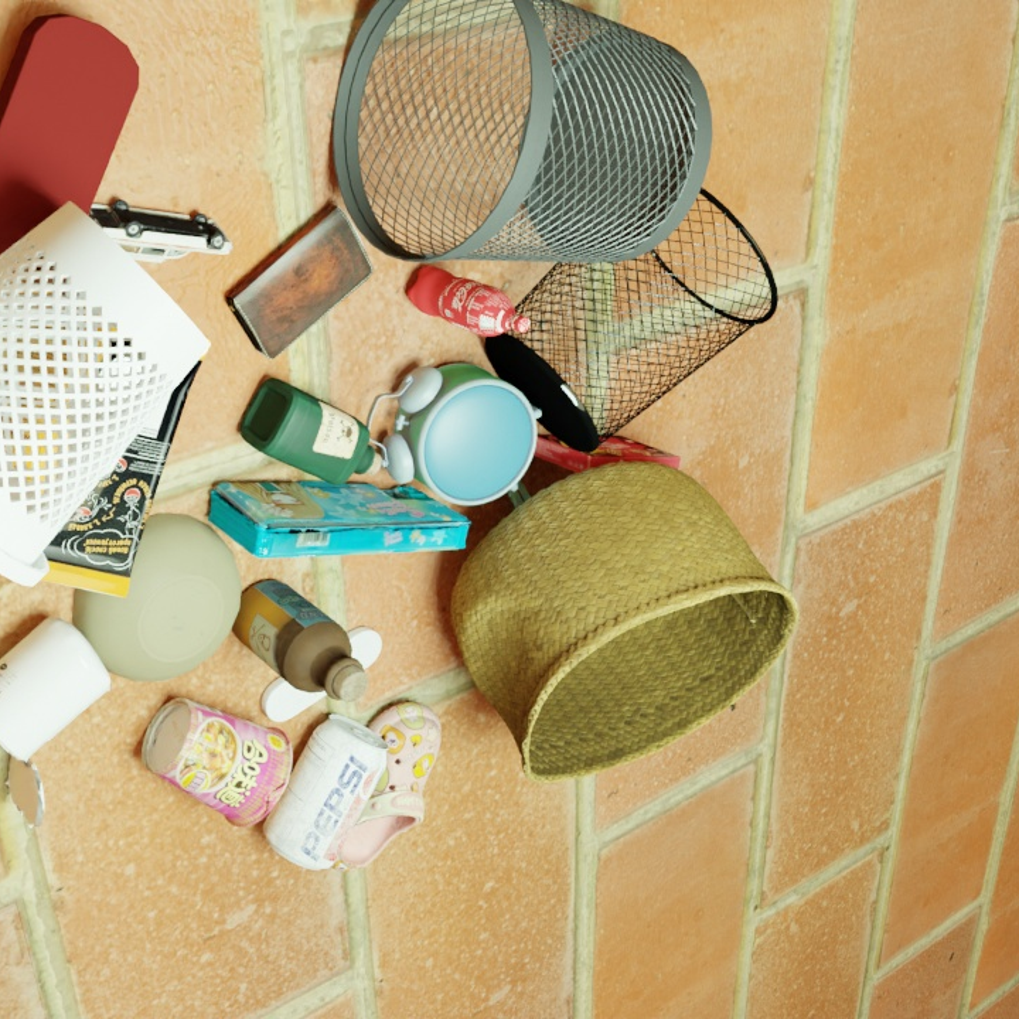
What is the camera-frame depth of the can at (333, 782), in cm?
127.0
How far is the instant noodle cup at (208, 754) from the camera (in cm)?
116.8
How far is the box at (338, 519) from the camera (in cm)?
114.5
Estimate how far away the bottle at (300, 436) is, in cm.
112.2
